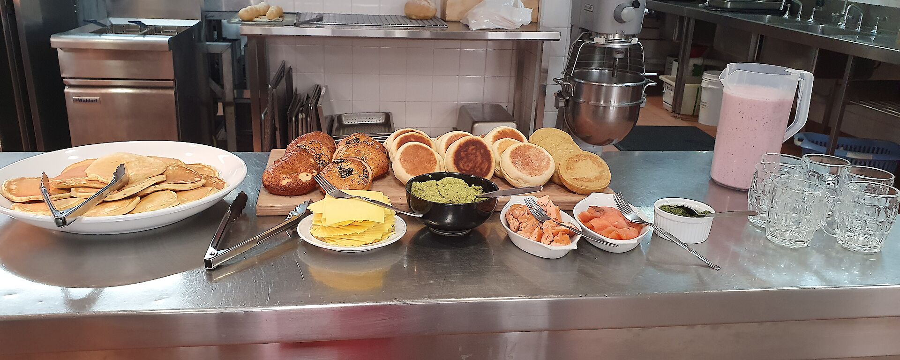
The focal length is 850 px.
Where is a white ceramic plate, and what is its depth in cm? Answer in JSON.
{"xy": [349, 249], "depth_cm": 133.5}
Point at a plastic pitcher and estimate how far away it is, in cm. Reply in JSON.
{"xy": [756, 117], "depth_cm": 166.3}
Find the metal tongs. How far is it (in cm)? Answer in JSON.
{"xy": [250, 242], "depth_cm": 134.8}
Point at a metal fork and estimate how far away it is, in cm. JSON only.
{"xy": [660, 230], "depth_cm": 140.1}
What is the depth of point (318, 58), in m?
3.521
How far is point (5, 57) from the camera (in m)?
3.355
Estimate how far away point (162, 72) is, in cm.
317.8
